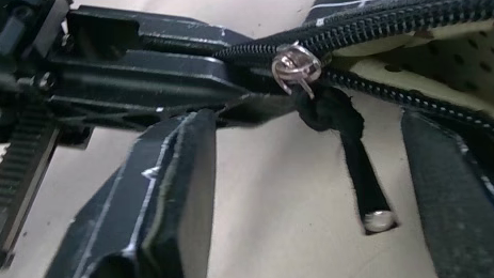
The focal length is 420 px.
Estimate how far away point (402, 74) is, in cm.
8.6
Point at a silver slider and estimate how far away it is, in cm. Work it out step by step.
Pixel: (293, 66)
Endpoints: (272, 61), (319, 75)
Apparent size = √((319 - 272)² + (75 - 61)²) = 49 px
Physical size ≈ 1.1 cm
Distance = focal length × physical size / apparent size = 420 × 1.1 / 49 = 9.4 cm
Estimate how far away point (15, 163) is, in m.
0.12
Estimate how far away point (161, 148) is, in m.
0.07
